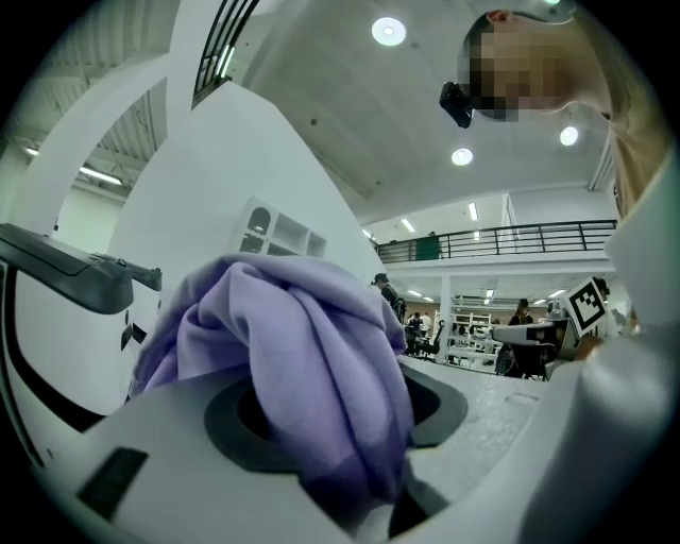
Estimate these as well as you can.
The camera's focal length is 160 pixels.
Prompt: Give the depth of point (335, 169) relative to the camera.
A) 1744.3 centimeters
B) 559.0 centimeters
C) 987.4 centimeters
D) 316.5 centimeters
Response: B)

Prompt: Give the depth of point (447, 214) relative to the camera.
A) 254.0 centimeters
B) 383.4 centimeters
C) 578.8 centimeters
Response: C)

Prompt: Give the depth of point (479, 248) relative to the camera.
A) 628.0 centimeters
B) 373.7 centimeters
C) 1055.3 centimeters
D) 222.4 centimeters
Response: B)

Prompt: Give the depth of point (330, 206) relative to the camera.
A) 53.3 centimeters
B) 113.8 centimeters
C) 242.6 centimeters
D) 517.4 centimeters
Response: C)

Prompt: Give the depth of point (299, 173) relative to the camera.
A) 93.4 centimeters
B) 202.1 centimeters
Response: B)

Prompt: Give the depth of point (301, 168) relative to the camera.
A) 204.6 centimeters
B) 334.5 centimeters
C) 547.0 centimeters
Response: A)

